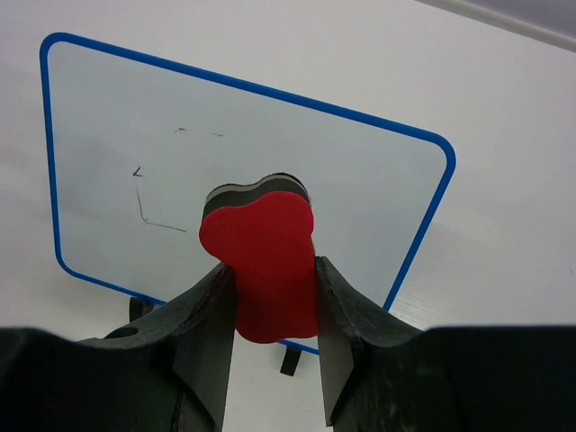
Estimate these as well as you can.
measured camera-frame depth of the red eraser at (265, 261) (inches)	5
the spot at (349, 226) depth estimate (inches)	10
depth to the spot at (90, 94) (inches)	10
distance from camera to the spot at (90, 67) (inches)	9
